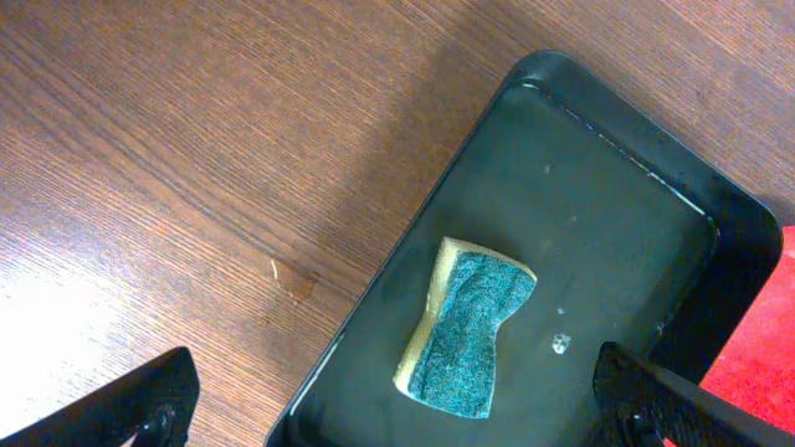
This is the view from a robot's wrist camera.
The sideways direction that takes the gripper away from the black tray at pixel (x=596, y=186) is left.
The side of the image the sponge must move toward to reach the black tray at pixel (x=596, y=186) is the right.
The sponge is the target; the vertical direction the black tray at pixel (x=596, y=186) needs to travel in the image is down.
